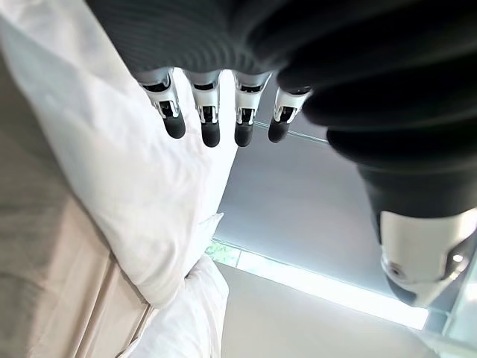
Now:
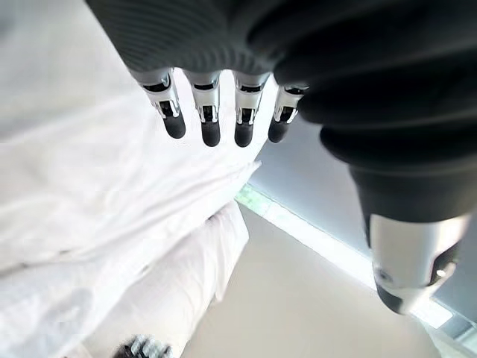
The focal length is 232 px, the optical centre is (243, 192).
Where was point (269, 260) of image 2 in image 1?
[255, 306]
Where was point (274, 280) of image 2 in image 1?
[267, 325]
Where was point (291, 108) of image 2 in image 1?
on the gripper
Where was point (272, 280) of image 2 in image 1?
[265, 326]
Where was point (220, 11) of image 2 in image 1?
on the gripper
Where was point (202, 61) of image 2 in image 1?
on the gripper
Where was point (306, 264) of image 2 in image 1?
[291, 300]
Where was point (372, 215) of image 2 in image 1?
on the gripper
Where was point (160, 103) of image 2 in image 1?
on the gripper
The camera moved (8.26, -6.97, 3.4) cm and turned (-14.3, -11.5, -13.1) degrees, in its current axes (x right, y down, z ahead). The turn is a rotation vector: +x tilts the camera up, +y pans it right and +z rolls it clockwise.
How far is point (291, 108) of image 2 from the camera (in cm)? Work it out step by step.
In image 1: it moves with the camera, so can't triangulate
Estimated depth ~ 15.4 cm
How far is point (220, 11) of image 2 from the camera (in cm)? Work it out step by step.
In image 1: it moves with the camera, so can't triangulate
Estimated depth ~ 6.1 cm
